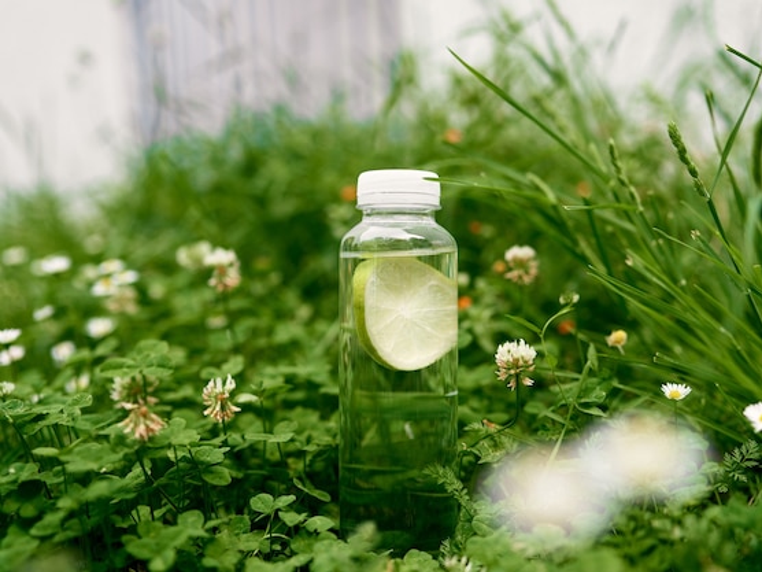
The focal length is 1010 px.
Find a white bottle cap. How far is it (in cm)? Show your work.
Position in the image: (399, 188)
Opposite edges: (358, 188), (440, 189)
Apparent span = sqrt((440 - 358)**2 + (189 - 188)**2) = 82 px
Real span ~ 3.7 cm
Depth = focal length * real span / apparent span = 1010 * 3.7 / 82 = 45.6 cm
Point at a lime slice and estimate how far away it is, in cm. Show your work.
Position in the image: (404, 312)
Opposite edges: (372, 258), (433, 362)
Apparent span = sqrt((433 - 372)**2 + (362 - 258)**2) = 121 px
Real span ~ 5.6 cm
Depth = focal length * real span / apparent span = 1010 * 5.6 / 121 = 46.7 cm
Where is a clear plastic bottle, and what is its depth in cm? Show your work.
Position in the image: (398, 361)
Opposite edges: (398, 169), (398, 550)
Apparent span = 550 - 169 = 381 px
Real span ~ 17.9 cm
Depth = focal length * real span / apparent span = 1010 * 17.9 / 381 = 47.5 cm
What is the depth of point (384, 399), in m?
0.490
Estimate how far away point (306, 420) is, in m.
0.537
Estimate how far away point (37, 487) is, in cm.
45.4
